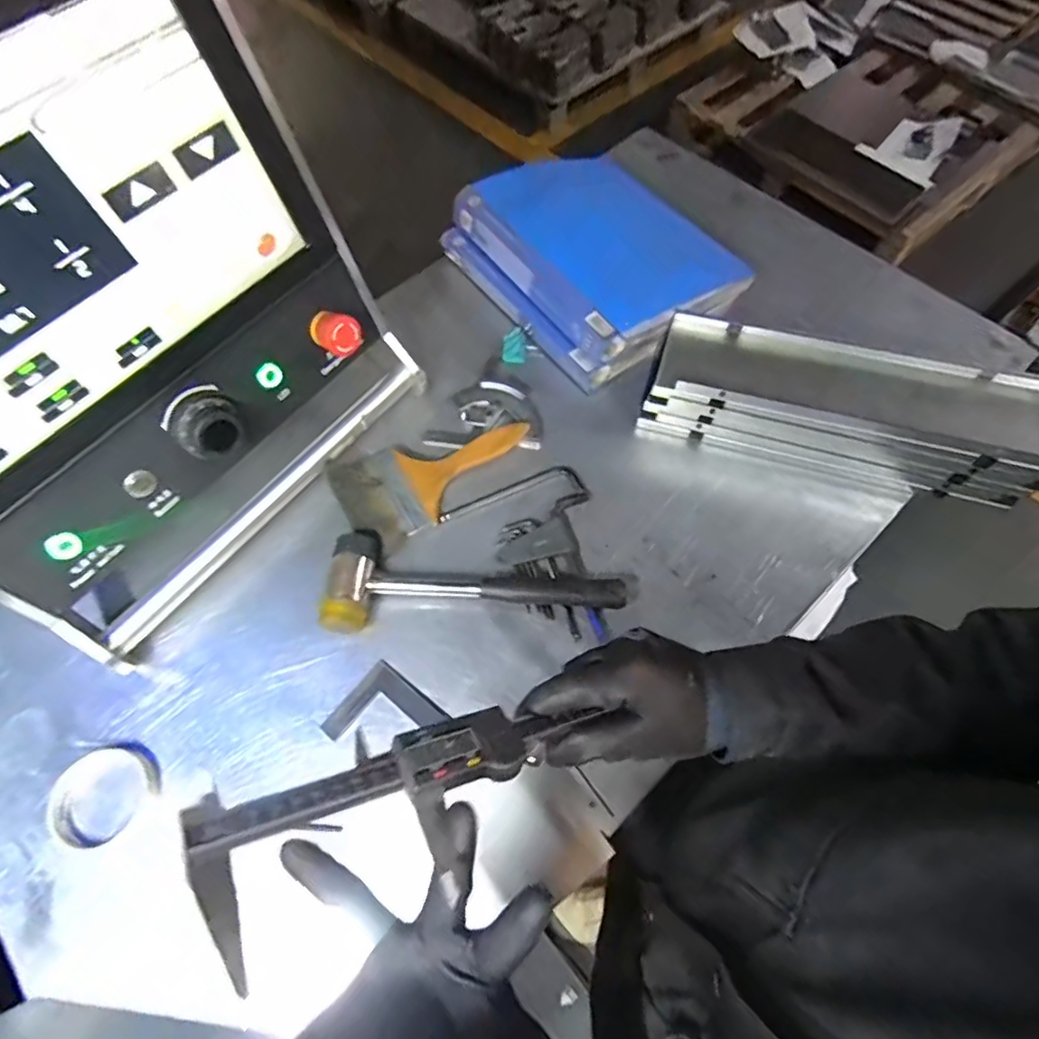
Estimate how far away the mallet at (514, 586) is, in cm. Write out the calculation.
Edges: (326, 580), (632, 580)
Real span ≈ 30.8 cm
Span in pixels = 632 - 326 = 306 px
Focal length ≈ 580 px
Distance = focal length · real span / span in pixels = 580 · 30.8 / 306 = 58.4 cm
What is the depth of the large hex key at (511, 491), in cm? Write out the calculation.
Edges: (441, 524), (575, 470)
Real span ≈ 16.1 cm
Span in pixels = √((575 - 441)² + (524 - 470)²) = 144 px
Distance = focal length · real span / span in pixels = 580 · 16.1 / 144 = 64.8 cm
